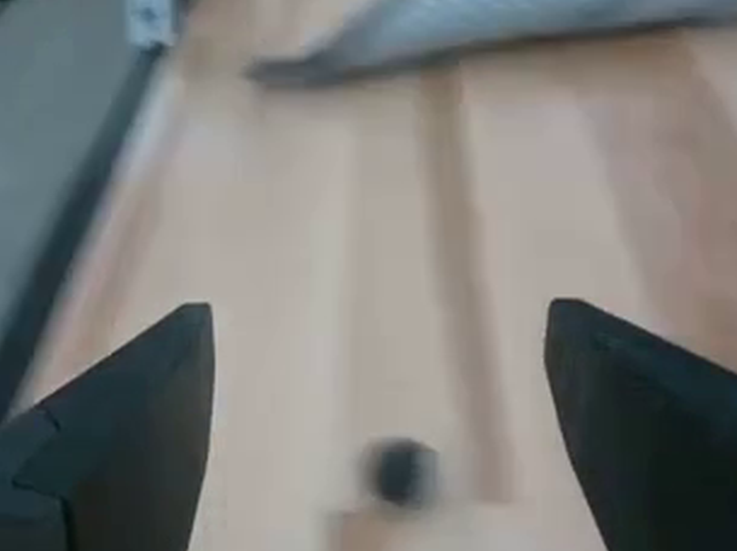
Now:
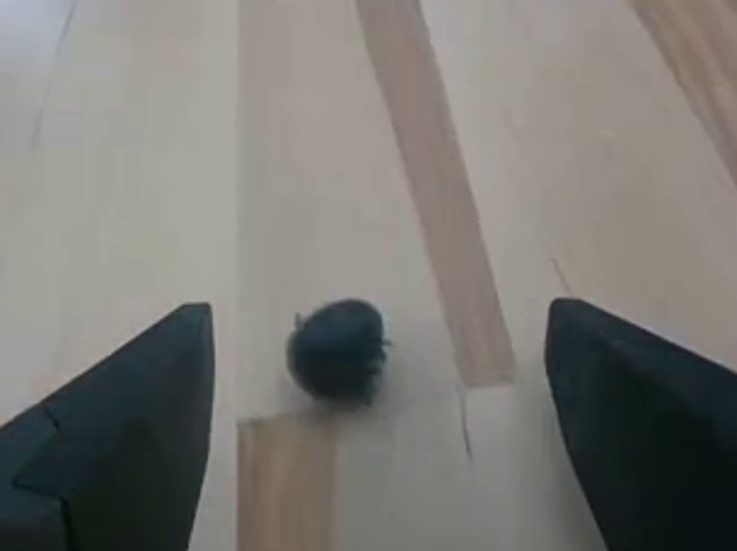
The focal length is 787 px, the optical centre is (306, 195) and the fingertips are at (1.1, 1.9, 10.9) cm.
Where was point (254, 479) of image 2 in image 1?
out of view
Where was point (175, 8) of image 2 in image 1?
[299, 206]
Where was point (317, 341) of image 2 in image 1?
[383, 462]
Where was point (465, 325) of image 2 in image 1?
[486, 454]
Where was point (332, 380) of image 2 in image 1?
[392, 488]
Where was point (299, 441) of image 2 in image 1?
[371, 530]
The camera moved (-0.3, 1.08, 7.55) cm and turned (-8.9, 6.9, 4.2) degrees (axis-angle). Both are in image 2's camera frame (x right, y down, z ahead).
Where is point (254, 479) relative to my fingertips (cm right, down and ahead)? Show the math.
Same point in image 1: out of view, so can't triangulate
Depth ~ 11.5 cm
Right of the camera = (x - centre x) * depth / focal length = (254 - 306) * 11.5 / 787 = -0.8 cm
Down from the camera = (y - centre y) * depth / focal length = (479 - 195) * 11.5 / 787 = 4.1 cm
From the fingertips = (right, down, depth) - fingertips = (-0.8, 4.1, 11.5) - (1.1, 1.9, 10.9) = (-1.9, 2.2, 0.6) cm
Would the fingertips close on that exact spot? no
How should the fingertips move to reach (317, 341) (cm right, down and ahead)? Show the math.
Same point in image 1: (383, 462)
Lens distortion: small
Corrected for the turn = (383, 462) rotated by (8.9, -6.9, -4.2) degrees = (301, 328)
Disparity in x = 301 - 317 = -16 px
Pixels from centre = 301 - 306 = -5 px
Depth = (focal length * move right - pixels from centre * move ahead) / disparity = (787 * (-0.3) - (-5) * 7.55) / (-16) = (-236.1 - (-37.75)) / (-16) = -198.35 / (-16) = 12.4 cm
Right of the camera = (x - centre x) * depth / focal length = (317 - 306) * 12.4 / 787 = 0.2 cm
Down from the camera = (y - centre y) * depth / focal length = (341 - 195) * 12.4 / 787 = 2.3 cm
From the fingertips = (right, down, depth) - fingertips = (0.2, 2.3, 12.4) - (1.1, 1.9, 10.9) = (-0.9, 0.4, 1.5) cm
Would the fingertips close on that exact spot? maybe
